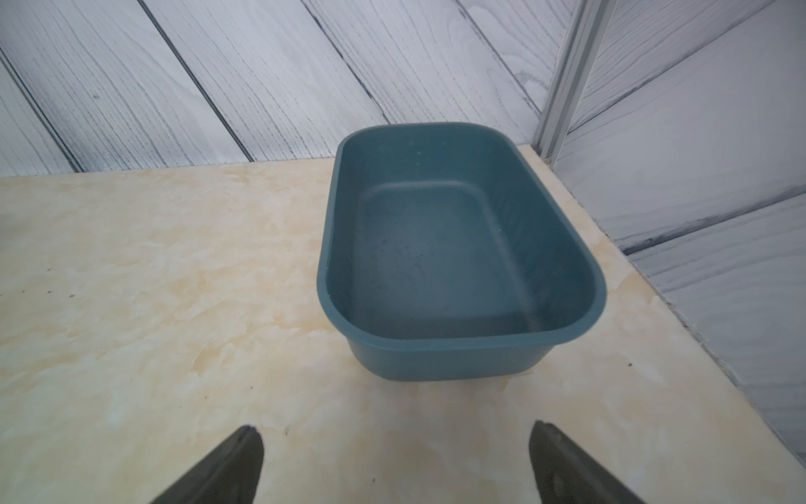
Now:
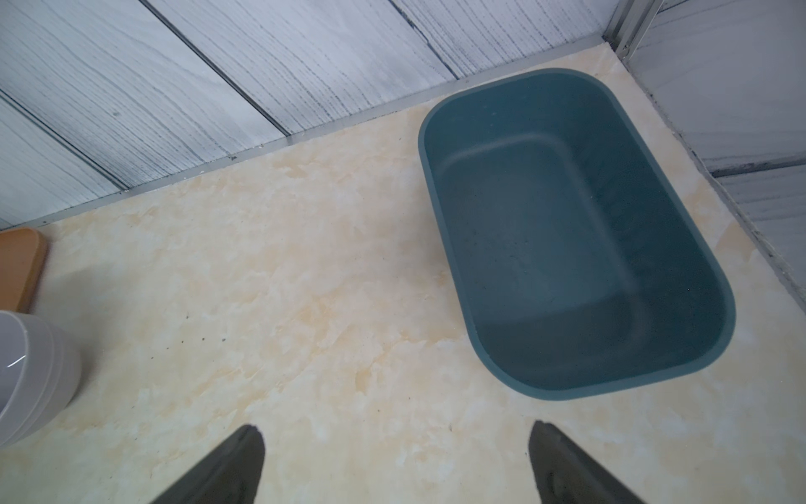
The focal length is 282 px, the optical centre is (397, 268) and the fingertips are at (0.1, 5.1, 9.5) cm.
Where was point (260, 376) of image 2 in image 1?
[85, 339]
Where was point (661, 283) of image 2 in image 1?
[552, 292]
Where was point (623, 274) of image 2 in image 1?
[521, 293]
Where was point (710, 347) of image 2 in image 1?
[581, 317]
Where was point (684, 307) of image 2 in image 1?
[568, 306]
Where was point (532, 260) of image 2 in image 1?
[434, 271]
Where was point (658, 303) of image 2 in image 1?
[551, 315]
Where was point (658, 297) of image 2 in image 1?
[550, 307]
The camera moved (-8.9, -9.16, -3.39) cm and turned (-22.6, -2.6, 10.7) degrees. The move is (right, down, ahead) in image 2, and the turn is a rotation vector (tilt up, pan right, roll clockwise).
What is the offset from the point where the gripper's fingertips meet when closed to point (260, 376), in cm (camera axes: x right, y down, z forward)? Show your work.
In image 1: (85, 339)
Lens distortion: small
Corrected for the turn = (85, 339) rotated by (22.6, 2.6, -10.7) degrees = (134, 276)
Parallax in x = 134 - 260 = -126 px
Pixels from centre = 134 - 397 = -263 px
Depth = (focal length · move right - pixels from centre · move ahead) / parallax = (282 · (-8.9) - (-263) · (-3.39)) / (-126) = (-2509.8 - 891.57) / (-126) = -3401.37 / (-126) = 27.0 cm
Right of the camera ≈ -13.1 cm
Down from the camera ≈ 9.6 cm
Offset = (right, down, depth) - fingertips = (-13.1, 9.6, 27.0) - (0.1, 5.1, 9.5) = (-13.2, 4.5, 17.5) cm
If I closed now, would that point be between the fingertips? no
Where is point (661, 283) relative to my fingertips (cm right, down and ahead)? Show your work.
In image 1: (552, 292)
Lens distortion: small
Corrected for the turn = (552, 292) rotated by (22.6, 2.6, -10.7) degrees = (572, 143)
Parallax in y = 143 - 283 = -140 px
Pixels from centre = 143 - 268 = -125 px
Depth = (focal length · move down - pixels from centre · move ahead) / parallax = (282 · (-9.16) - (-125) · (-3.39)) / (-140) = (-2583.12 - 423.75) / (-140) = -3006.87 / (-140) = 21.5 cm
Right of the camera = (x - centre x) · depth / focal length = (661 - 397) · 21.5 / 282 = 20.1 cm
Down from the camera = (y - centre y) · depth / focal length = (283 - 268) · 21.5 / 282 = 1.1 cm
Offset = (right, down, depth) - fingertips = (20.1, 1.1, 21.5) - (0.1, 5.1, 9.5) = (20.0, -4.0, 12.0) cm
If I closed now, would that point be between the fingertips? no
